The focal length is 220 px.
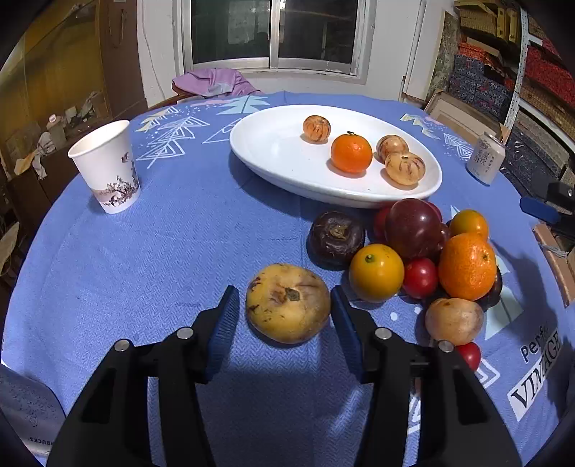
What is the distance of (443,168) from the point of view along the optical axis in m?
0.287

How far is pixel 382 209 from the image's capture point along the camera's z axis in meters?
0.161

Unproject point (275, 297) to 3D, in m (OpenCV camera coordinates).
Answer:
(-0.004, 0.029, 0.102)

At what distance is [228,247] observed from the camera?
0.165 meters

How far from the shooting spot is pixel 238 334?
0.121 meters

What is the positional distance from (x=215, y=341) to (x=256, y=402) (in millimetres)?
52

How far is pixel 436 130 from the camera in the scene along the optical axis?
41.7cm

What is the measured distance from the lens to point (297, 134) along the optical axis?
28.6 centimetres

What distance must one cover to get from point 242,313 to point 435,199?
24.9 centimetres

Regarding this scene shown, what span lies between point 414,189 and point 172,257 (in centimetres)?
24.3

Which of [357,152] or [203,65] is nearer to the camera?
[357,152]

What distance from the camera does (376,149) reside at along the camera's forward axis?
278 mm

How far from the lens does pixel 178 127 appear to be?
0.329 m

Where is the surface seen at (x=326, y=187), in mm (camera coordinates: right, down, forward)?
(31, -36, 155)

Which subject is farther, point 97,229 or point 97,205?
point 97,205

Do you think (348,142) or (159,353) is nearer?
(159,353)

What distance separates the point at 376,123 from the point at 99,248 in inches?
15.89

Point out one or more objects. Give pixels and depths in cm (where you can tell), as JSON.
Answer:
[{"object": "paper cup", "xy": [106, 167], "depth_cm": 14.9}, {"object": "yellow spotted fruit", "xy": [288, 303], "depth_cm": 10.2}, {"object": "white oval plate", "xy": [273, 151], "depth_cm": 25.1}, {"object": "drink can", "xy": [485, 158]}]
